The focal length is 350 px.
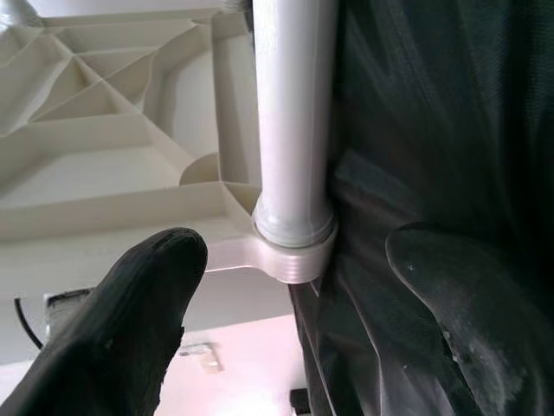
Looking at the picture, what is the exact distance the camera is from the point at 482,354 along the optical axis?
0.065 m

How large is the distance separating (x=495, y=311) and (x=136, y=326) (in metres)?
0.066

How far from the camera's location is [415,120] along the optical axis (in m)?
0.087

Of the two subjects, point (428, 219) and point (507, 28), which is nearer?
point (507, 28)

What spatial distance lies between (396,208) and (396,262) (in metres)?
0.023

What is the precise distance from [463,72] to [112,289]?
3.29 inches

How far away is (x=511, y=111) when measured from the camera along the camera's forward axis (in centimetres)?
7.0

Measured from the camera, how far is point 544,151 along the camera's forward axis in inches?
2.72

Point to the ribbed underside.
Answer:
[103, 130]

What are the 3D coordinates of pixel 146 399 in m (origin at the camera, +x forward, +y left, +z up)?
(0.066, 0.024, -0.037)

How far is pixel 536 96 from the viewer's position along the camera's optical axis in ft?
0.216

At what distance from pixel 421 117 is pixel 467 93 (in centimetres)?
1.2

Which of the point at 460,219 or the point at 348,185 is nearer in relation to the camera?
the point at 460,219

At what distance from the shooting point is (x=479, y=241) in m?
0.075

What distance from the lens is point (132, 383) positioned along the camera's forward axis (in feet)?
0.206

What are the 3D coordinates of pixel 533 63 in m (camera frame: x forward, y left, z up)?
(0.064, -0.048, 0.026)

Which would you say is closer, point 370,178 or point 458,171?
point 458,171

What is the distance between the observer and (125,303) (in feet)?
0.209
